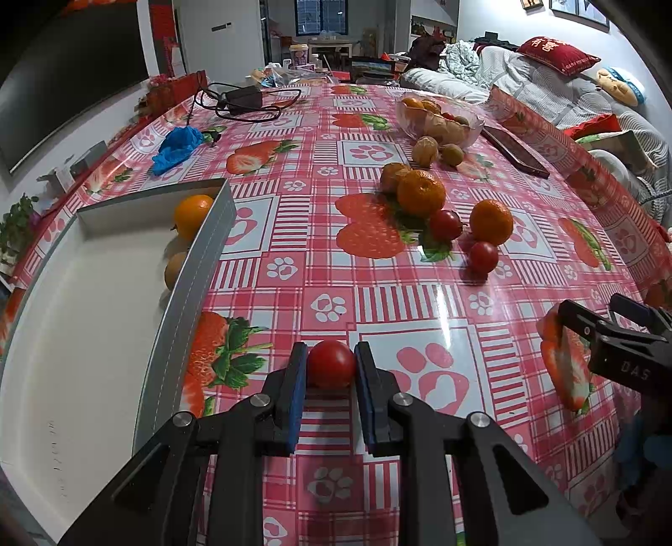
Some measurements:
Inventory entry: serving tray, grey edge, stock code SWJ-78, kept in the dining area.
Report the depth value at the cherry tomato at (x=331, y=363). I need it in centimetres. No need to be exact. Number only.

10

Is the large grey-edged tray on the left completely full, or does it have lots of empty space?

It has lots of empty space, with only a couple of items along its edge.

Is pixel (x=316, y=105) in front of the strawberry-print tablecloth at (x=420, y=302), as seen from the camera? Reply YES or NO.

NO

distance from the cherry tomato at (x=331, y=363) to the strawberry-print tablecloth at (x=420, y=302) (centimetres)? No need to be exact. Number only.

7

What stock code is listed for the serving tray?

SWJ-78

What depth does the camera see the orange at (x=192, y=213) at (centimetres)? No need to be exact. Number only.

15

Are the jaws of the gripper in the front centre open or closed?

The gripper is partly open, with a small red fruit or tomato between its jaws.

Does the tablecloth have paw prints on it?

Yes, there are paw prints on the tablecloth.

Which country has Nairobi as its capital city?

Kenya

